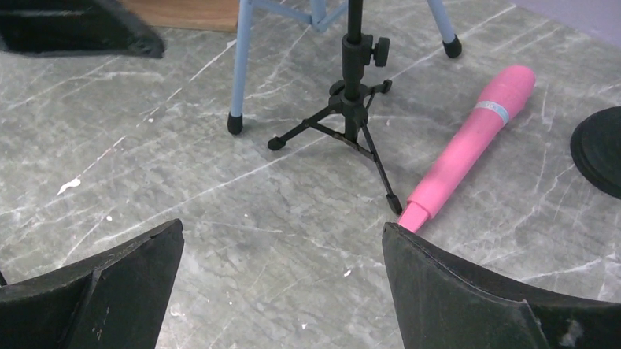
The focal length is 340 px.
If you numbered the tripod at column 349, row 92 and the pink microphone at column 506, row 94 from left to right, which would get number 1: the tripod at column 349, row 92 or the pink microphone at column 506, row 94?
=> the tripod
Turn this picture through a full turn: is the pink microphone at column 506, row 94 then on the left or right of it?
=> right
